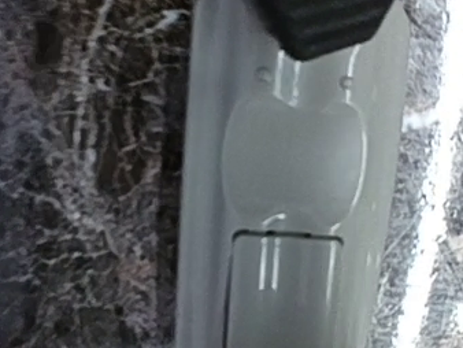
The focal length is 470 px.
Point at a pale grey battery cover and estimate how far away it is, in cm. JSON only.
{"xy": [293, 141], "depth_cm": 9.6}
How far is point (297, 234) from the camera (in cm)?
9.8
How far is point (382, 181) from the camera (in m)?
0.102
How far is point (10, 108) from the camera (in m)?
0.118
